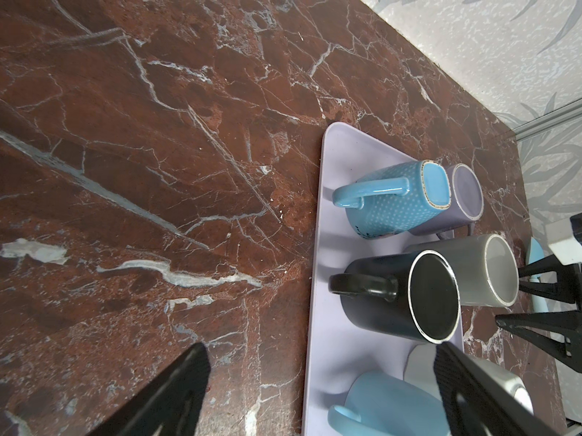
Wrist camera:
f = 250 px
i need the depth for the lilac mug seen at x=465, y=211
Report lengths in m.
0.313 m
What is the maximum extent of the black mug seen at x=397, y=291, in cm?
12.0 cm
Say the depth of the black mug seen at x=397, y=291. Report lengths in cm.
21.7 cm
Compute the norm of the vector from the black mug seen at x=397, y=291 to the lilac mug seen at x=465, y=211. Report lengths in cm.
16.6 cm
